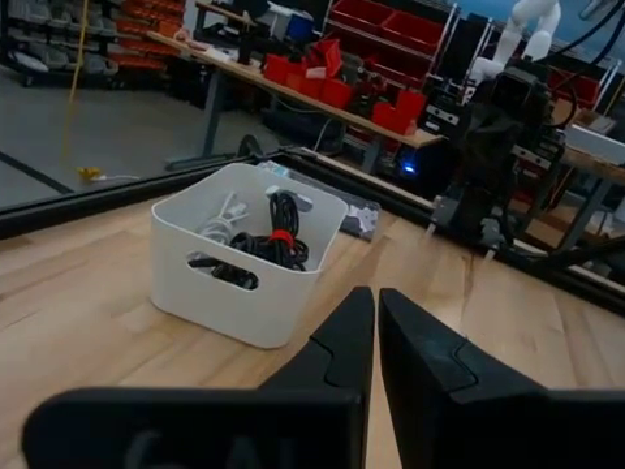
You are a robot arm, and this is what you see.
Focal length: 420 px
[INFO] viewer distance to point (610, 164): 2016 millimetres
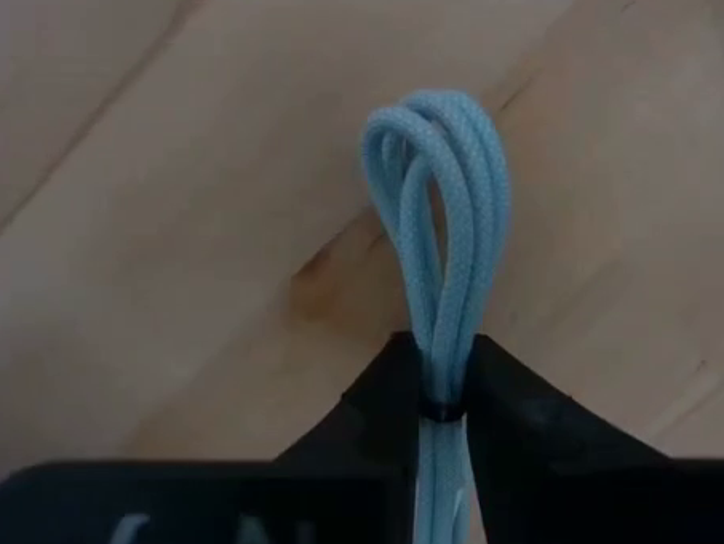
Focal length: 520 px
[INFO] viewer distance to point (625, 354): 125 millimetres
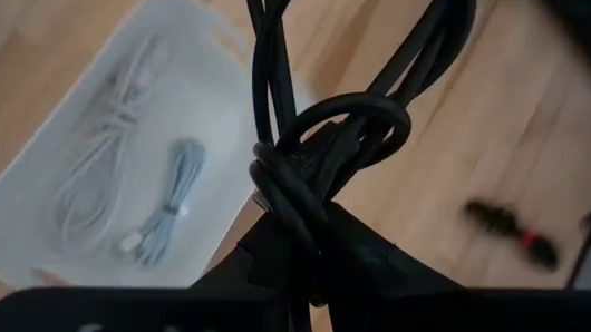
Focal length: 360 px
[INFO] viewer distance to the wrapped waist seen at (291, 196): 90 millimetres
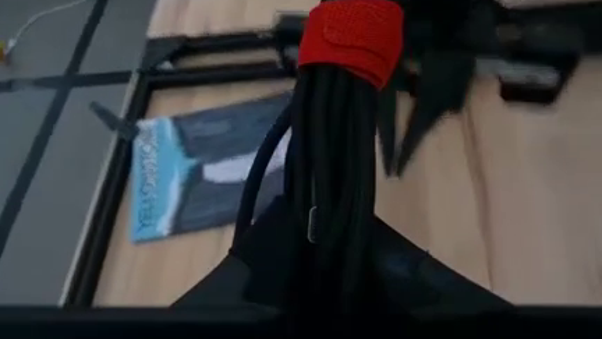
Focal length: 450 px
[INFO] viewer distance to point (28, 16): 2271 millimetres
